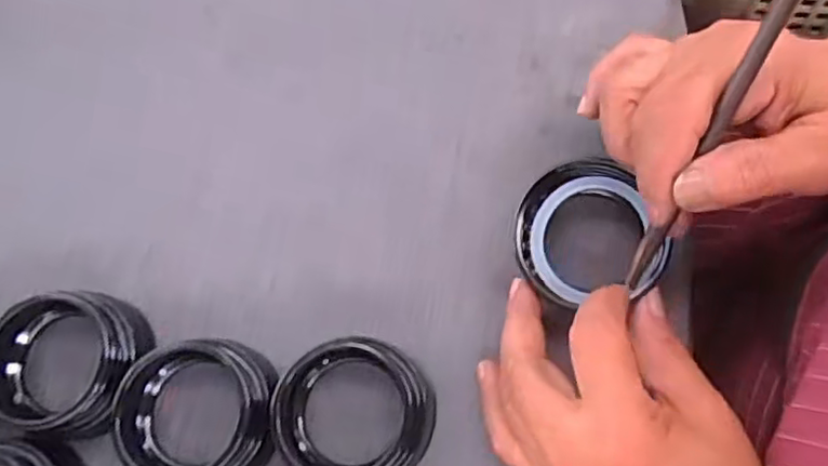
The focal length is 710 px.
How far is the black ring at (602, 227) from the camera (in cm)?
31.6
